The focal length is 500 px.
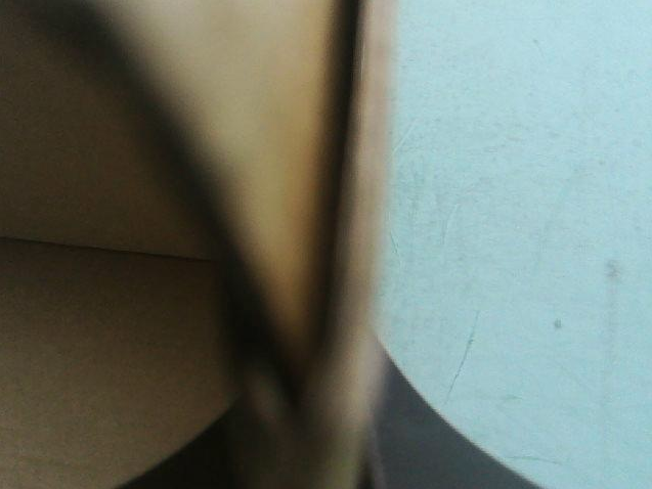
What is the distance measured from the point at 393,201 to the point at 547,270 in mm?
75

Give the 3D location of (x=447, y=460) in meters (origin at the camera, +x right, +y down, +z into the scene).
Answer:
(0.016, 0.028, 0.067)

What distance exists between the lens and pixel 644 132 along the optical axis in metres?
0.259

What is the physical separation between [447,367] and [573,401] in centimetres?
4.8

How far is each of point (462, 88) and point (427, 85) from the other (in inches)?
0.75

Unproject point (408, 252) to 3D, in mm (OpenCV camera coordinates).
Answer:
(38, 3, 233)

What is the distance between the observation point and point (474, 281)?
0.739 ft

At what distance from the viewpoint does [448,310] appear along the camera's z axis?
0.721 feet

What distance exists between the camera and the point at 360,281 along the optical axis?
0.750 ft

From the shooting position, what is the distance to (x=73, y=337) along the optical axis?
217mm

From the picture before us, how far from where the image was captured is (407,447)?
71 mm

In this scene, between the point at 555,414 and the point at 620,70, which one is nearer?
the point at 555,414

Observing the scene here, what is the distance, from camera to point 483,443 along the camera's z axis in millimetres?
196

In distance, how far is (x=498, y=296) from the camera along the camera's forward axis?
8.74 inches

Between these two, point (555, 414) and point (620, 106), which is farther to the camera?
point (620, 106)

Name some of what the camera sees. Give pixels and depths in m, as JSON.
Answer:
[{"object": "box board", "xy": [153, 337], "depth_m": 0.216}]

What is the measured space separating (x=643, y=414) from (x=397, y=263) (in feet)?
0.360
